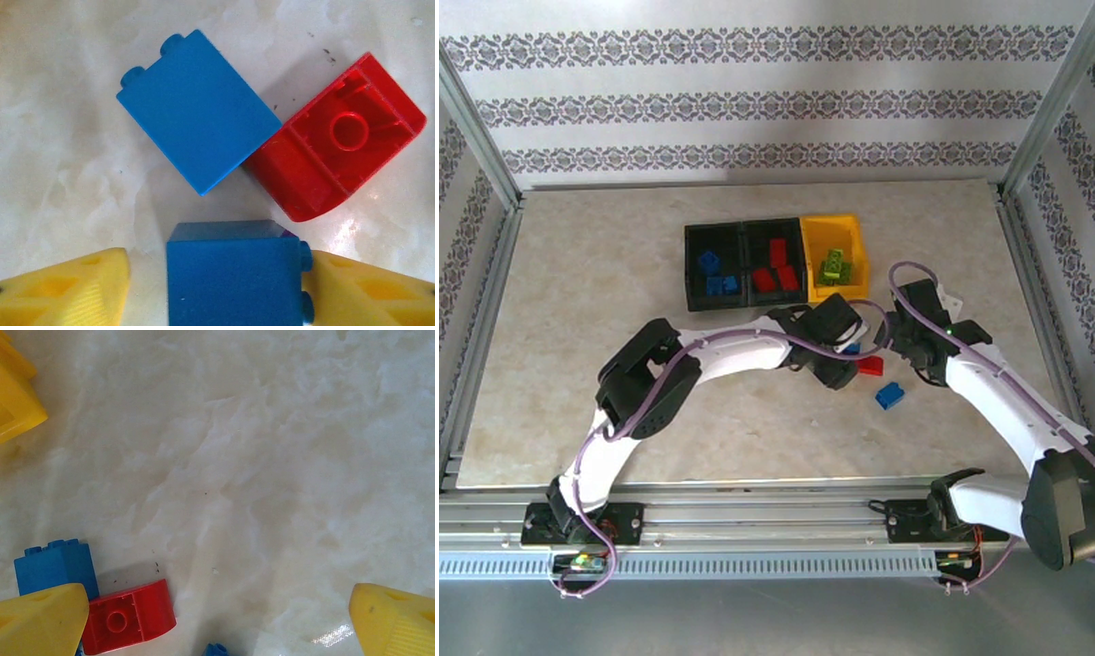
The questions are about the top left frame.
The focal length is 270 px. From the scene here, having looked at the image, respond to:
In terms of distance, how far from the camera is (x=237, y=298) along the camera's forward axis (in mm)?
75

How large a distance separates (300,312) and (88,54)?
0.395 feet

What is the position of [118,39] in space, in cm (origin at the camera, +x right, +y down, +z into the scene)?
(-3.9, -5.2, 10.9)

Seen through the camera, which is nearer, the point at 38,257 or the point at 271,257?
the point at 271,257

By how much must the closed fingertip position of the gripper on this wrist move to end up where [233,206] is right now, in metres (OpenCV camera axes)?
(0.007, -0.018, 0.014)

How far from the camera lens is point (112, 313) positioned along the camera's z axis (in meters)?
0.085

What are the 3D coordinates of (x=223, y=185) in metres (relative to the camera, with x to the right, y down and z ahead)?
(0.004, 0.008, 0.108)

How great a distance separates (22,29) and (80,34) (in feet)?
0.077

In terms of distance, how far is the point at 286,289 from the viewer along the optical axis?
0.246ft

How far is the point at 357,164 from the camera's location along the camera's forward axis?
0.087 meters

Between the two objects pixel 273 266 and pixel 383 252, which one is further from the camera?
pixel 383 252

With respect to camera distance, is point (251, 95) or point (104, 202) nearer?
point (251, 95)

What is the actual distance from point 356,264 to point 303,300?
0.062 ft

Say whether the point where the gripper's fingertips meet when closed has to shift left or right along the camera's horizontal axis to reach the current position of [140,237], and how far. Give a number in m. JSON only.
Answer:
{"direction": "left", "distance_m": 0.030}

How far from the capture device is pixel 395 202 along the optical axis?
0.359ft

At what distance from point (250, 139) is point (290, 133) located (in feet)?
0.056

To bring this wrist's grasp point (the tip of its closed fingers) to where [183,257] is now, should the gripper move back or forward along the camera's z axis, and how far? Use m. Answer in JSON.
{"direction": "back", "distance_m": 0.018}

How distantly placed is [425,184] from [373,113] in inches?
1.87

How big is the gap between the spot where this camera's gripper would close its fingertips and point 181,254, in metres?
0.022

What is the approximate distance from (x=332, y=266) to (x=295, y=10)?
0.330 feet

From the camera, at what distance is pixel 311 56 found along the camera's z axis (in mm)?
111

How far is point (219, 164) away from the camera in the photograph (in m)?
0.076

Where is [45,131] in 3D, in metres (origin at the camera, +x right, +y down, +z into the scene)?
(-0.067, -0.014, 0.107)

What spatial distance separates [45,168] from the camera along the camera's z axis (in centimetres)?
10.6

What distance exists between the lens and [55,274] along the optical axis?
72mm
